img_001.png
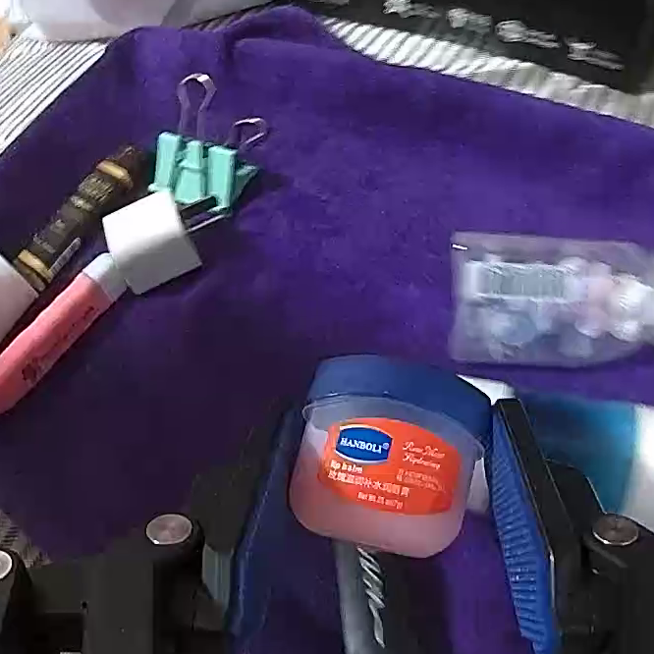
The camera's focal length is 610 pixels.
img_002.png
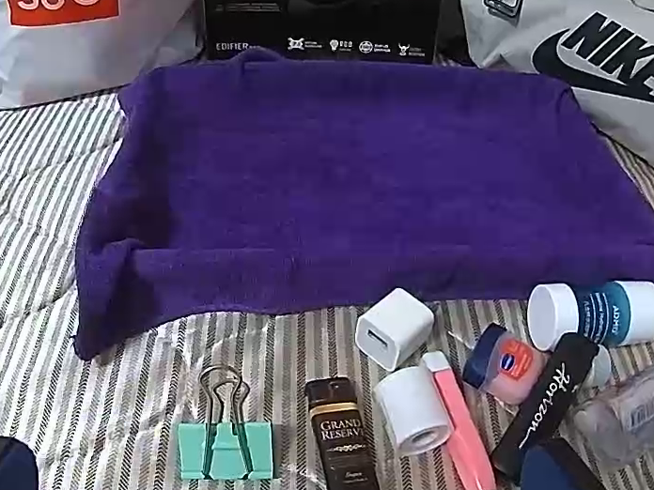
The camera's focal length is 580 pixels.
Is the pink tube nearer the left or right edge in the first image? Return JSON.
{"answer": "left"}

